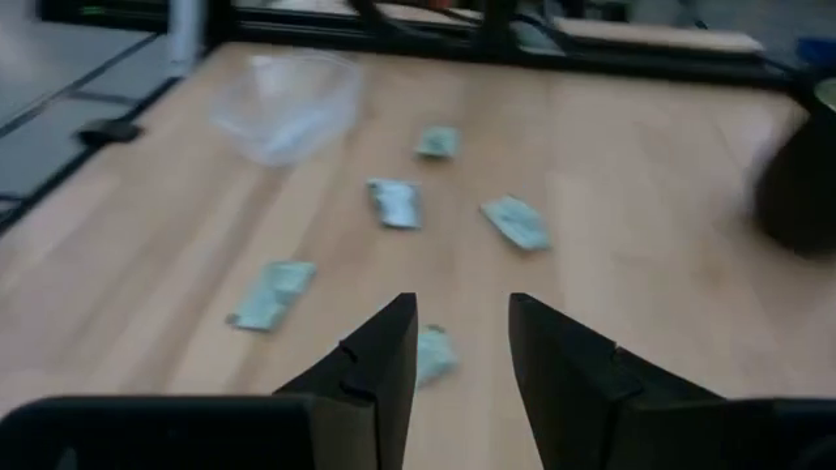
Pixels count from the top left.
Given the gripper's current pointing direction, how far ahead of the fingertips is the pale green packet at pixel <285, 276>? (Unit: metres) 0.171
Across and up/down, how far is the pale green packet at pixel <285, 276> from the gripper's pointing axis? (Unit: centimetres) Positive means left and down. (+10.4, +7.3)
